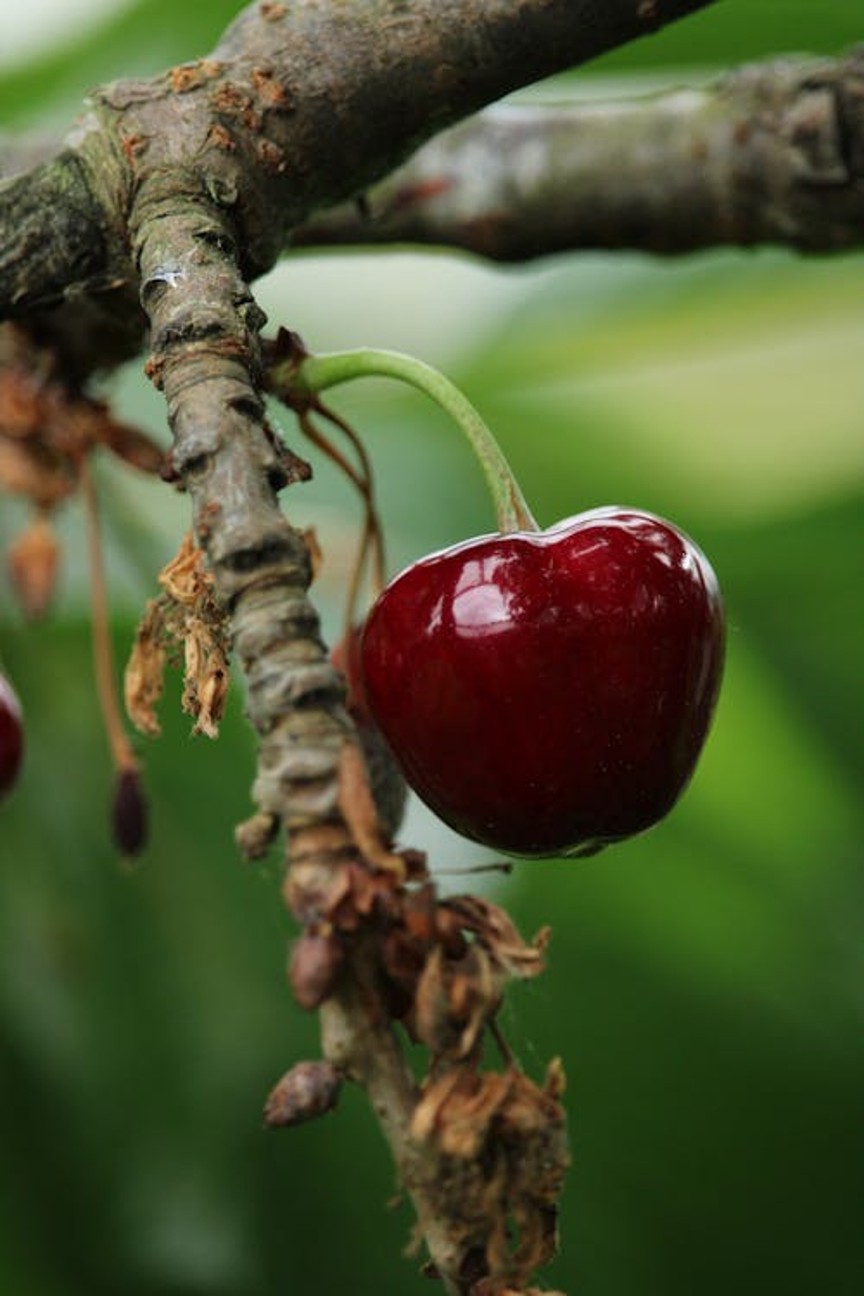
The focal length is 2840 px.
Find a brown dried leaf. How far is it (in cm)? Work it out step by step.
Position in the image: (196, 640)
Edge pixels: (156, 733), (190, 533)
Size in the image = √((190 − 156)² + (733 − 533)²) = 203 px
Actual size ≈ 1.2 cm
Distance = focal length × actual size / size in the image = 2840 × 1.2 / 203 = 16.8 cm
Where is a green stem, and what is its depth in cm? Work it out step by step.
Position in the image: (441, 393)
Edge pixels: (334, 351), (538, 527)
Size in the image = √((538 − 334)² + (527 − 351)²) = 269 px
Actual size ≈ 1.8 cm
Distance = focal length × actual size / size in the image = 2840 × 1.8 / 269 = 19.0 cm
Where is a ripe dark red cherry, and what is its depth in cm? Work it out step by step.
Position in the image: (548, 678)
Edge pixels: (396, 754), (717, 598)
Size in the image = √((717 − 396)² + (754 − 598)²) = 357 px
Actual size ≈ 2.3 cm
Distance = focal length × actual size / size in the image = 2840 × 2.3 / 357 = 18.3 cm
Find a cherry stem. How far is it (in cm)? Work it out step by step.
Position in the image: (102, 629)
Edge pixels: (85, 457), (120, 768)
Size in the image = √((120 − 85)² + (768 − 457)²) = 313 px
Actual size ≈ 2.6 cm
Distance = focal length × actual size / size in the image = 2840 × 2.6 / 313 = 23.6 cm
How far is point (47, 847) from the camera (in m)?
0.341
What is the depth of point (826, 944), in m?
0.325
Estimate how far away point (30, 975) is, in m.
0.326
